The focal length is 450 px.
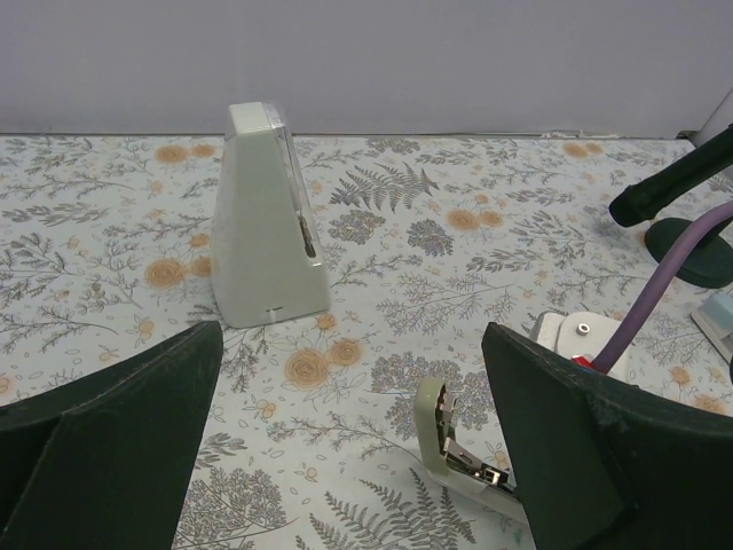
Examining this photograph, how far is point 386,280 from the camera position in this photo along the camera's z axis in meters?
0.496

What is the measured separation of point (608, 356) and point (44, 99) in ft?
2.248

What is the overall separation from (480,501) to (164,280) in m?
0.358

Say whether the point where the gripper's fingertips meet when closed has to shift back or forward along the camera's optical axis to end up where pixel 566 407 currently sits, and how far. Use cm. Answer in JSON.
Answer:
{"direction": "back", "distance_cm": 5.7}

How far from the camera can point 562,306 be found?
505mm

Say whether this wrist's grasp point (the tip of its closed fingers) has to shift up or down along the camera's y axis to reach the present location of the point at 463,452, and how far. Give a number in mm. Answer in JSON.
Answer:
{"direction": "down", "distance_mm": 116}

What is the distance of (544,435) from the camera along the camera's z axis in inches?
4.05

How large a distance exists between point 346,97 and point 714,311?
530 mm

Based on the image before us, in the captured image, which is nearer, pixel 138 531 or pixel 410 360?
pixel 138 531

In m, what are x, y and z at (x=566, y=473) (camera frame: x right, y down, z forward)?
(0.043, 0.040, 0.092)

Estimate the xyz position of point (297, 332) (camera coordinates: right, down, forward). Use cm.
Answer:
(-5.9, 5.2, 43.8)

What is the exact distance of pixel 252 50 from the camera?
573 mm

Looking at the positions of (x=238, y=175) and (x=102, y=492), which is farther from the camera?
(x=238, y=175)

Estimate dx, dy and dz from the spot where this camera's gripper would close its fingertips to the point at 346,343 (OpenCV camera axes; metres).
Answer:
(-0.009, 0.044, 0.288)

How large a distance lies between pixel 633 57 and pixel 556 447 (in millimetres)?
795

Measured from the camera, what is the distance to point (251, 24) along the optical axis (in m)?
0.549

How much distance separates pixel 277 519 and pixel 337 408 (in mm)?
99

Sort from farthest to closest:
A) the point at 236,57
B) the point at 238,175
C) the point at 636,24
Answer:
the point at 636,24 > the point at 236,57 > the point at 238,175

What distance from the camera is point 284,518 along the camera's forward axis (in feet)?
1.099

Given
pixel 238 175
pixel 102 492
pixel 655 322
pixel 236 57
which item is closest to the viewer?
pixel 102 492

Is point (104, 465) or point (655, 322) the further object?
point (655, 322)

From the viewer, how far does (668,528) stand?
66 millimetres

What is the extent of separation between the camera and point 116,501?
0.085m

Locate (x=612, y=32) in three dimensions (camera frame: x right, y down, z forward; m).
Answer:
(0.371, -0.359, 0.647)

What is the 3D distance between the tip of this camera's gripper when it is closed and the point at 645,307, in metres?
0.123

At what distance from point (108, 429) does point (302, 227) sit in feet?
1.011

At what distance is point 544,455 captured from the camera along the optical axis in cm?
10.3
